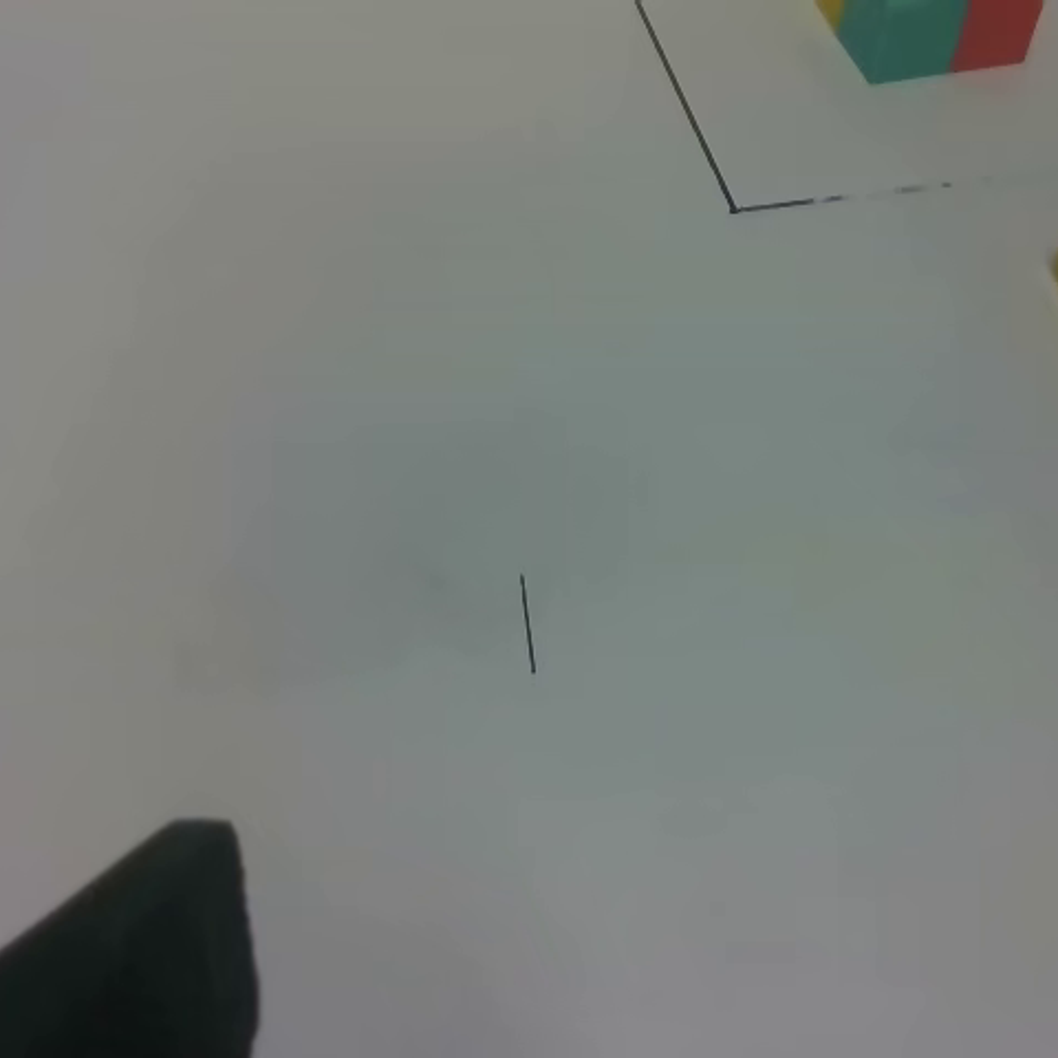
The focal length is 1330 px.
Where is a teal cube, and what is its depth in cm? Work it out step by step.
Location: (898, 38)
Edges: (840, 41), (957, 41)
Span in pixels = 957 - 840 = 117 px
Physical span ~ 5.2 cm
Depth = focal length * physical span / span in pixels = 1330 * 5.2 / 117 = 59.1 cm
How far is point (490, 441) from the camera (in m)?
0.459
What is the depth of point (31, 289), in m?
0.484
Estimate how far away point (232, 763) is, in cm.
38.4
